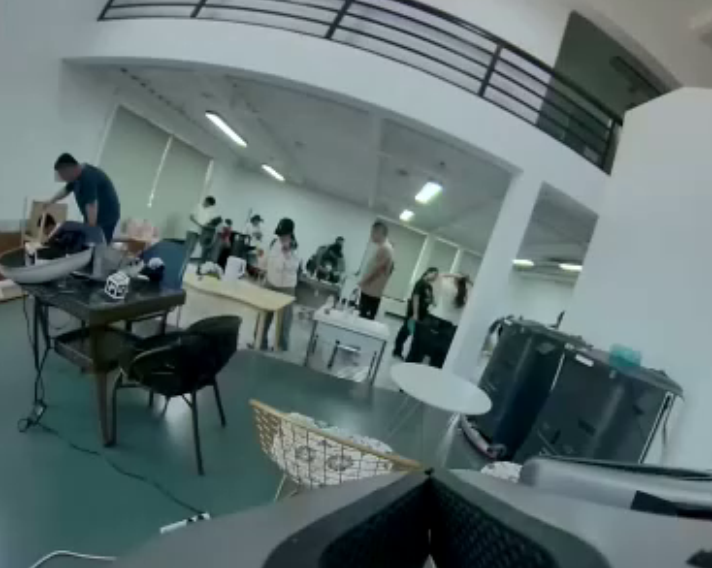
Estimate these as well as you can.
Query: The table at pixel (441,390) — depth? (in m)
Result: It's 1.249 m away.
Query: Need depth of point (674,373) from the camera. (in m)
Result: The camera is 1.133 m from point (674,373).
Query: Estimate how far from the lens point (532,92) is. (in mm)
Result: It's 2486 mm away.
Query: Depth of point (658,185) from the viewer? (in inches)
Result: Somewhere near 65.9 in.
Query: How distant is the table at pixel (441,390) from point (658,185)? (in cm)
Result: roughly 263.0 cm
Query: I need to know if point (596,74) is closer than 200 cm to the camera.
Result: No.
